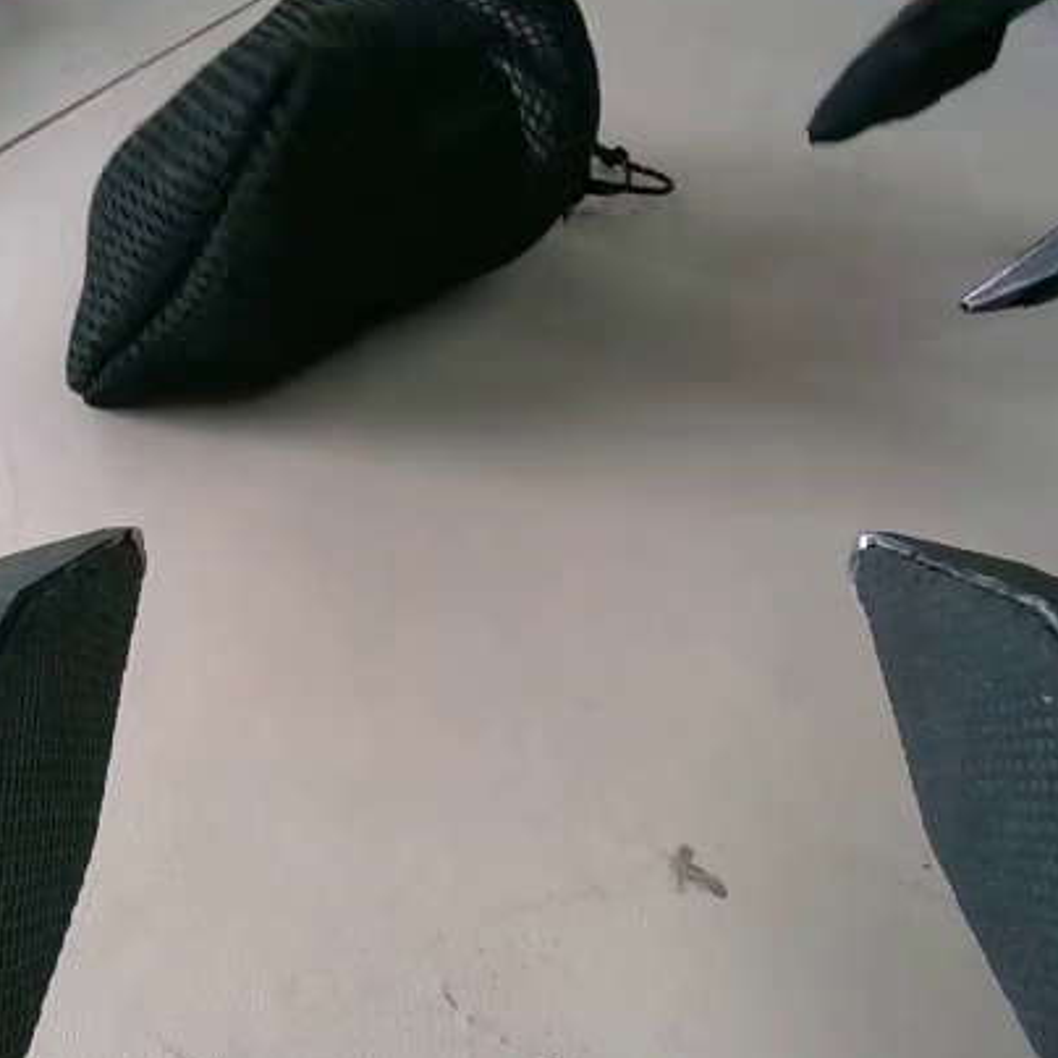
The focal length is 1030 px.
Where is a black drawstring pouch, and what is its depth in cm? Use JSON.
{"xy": [271, 182], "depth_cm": 18.6}
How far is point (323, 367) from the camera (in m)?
0.215
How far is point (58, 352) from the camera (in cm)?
21.1
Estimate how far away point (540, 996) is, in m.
0.126
